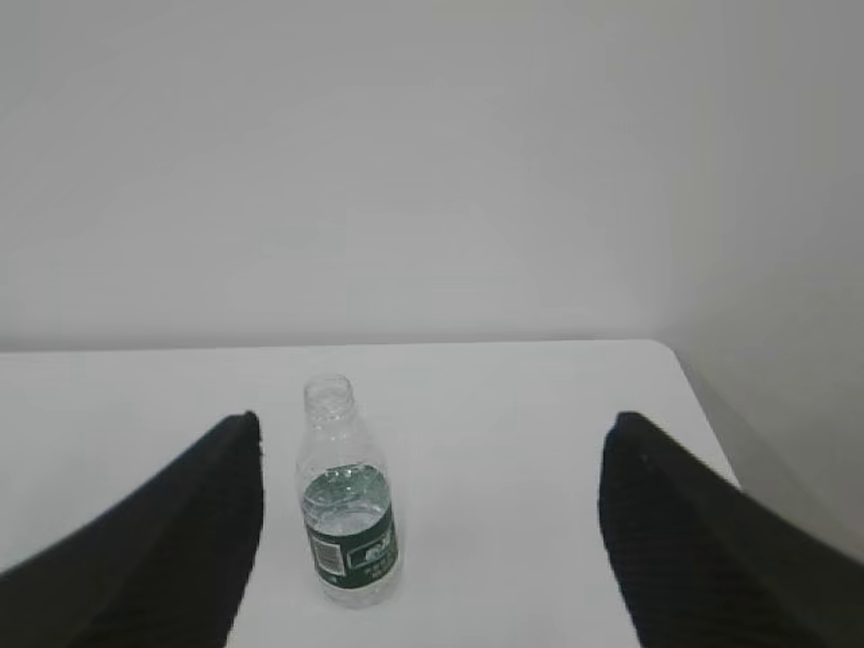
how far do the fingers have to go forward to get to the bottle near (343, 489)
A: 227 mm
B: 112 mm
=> A: 227 mm
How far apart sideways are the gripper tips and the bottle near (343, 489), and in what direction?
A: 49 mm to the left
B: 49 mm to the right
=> A: 49 mm to the left
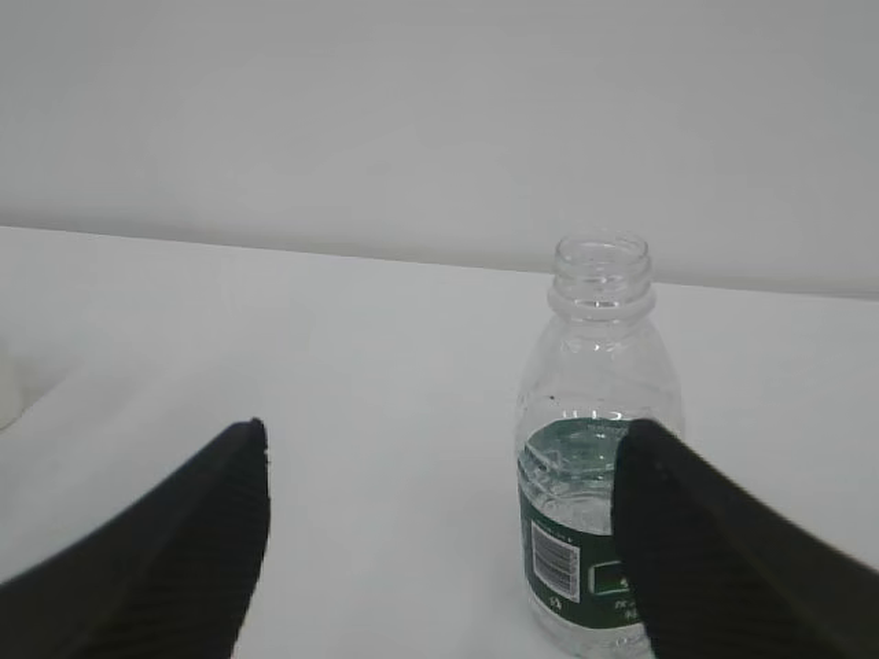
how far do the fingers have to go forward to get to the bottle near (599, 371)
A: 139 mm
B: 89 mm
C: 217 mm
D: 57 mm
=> B: 89 mm
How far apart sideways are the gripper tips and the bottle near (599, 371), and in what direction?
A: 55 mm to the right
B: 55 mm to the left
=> A: 55 mm to the right
